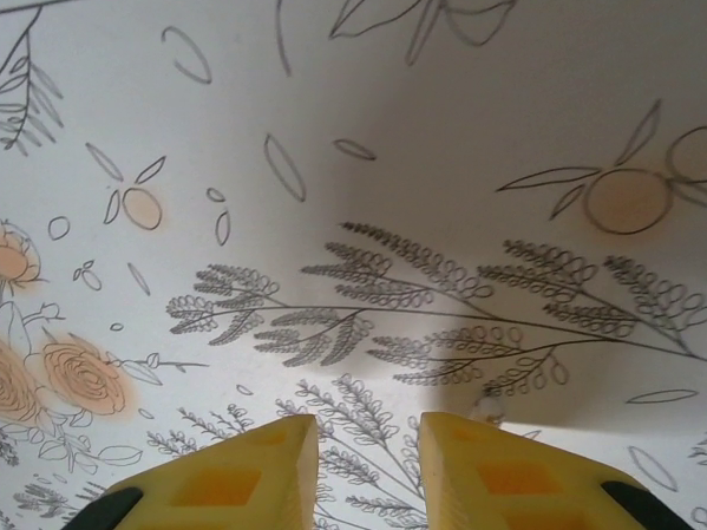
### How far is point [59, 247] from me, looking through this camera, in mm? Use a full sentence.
From the lens, point [59, 247] is about 109 mm away.

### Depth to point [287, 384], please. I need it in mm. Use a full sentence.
Measured from the camera, point [287, 384] is 108 mm away.

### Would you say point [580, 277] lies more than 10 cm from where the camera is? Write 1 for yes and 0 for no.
0

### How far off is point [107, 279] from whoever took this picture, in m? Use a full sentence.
Along the camera's viewing axis, point [107, 279] is 0.109 m out.

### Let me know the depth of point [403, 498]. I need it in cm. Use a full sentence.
Along the camera's viewing axis, point [403, 498] is 11.6 cm out.

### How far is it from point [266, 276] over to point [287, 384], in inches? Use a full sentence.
A straight line from point [266, 276] to point [287, 384] would be 1.1 in long.

